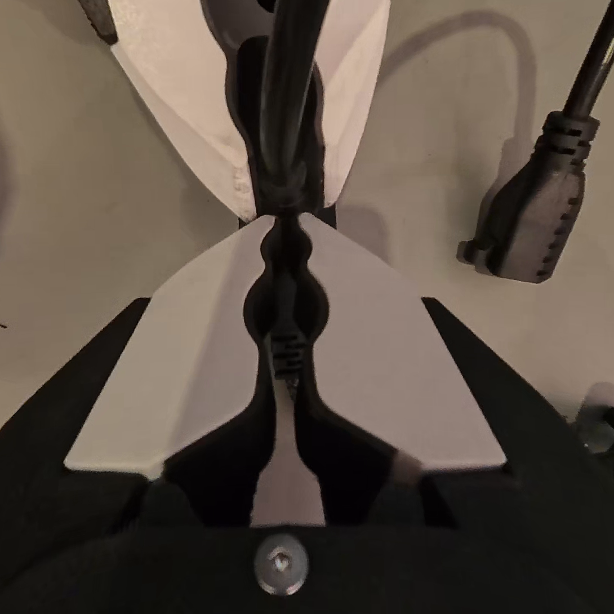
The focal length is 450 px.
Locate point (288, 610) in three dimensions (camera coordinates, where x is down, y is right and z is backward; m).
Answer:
(0.030, -0.002, -0.051)

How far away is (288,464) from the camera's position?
0.627ft

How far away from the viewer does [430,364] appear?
0.084 metres

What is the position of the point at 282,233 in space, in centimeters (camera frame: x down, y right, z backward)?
(-2.1, -0.7, -12.4)

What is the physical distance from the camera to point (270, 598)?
0.172ft

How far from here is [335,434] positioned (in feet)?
0.238

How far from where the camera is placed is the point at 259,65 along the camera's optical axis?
14.9 cm

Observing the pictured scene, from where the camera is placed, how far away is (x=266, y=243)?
0.375 ft

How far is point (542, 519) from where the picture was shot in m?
0.064

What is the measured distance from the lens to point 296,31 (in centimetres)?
7.6

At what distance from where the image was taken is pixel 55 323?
18.7 cm
